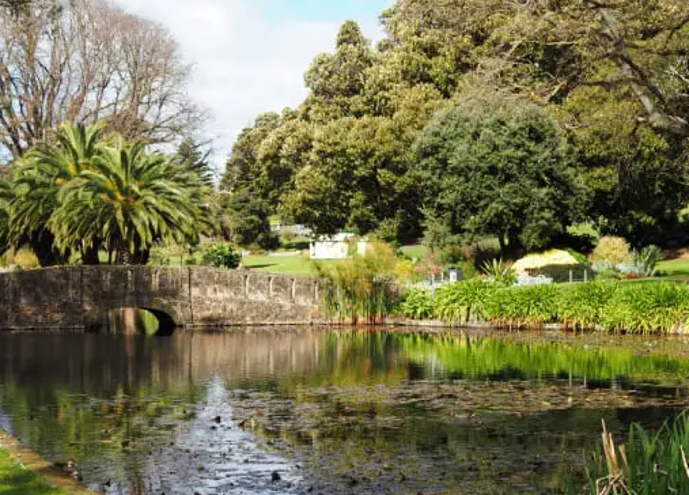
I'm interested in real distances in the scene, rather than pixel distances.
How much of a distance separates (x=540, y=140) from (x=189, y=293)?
15.8m

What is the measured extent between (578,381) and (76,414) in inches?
362

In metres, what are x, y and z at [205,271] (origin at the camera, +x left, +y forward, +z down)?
(4.98, 38.55, 0.86)

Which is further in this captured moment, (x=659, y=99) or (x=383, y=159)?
(x=383, y=159)

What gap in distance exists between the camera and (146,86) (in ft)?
178

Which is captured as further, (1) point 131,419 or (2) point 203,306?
(2) point 203,306

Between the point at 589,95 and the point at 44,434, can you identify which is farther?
the point at 589,95

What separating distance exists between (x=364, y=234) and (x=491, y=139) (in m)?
16.1

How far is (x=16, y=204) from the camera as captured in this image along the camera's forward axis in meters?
41.5

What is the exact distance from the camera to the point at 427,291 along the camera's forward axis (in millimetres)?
36576

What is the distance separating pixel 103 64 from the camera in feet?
174

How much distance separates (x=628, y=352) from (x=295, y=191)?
37.3 metres

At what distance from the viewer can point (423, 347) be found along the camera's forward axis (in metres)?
28.8

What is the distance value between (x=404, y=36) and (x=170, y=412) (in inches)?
1648

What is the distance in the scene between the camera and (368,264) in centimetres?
3640

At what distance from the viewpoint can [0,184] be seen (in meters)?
43.1

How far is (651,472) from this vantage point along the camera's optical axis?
6.26m

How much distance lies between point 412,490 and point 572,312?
851 inches

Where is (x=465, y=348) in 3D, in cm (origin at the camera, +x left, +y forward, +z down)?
(-316, 2803, 264)

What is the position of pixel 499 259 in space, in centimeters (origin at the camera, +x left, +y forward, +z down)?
(-658, 4584, 50)

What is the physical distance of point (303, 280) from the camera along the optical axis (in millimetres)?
38559

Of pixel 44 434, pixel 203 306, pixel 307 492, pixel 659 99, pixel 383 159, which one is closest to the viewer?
pixel 307 492

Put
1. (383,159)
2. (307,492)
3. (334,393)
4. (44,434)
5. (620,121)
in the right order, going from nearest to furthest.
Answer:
(307,492)
(44,434)
(334,393)
(620,121)
(383,159)
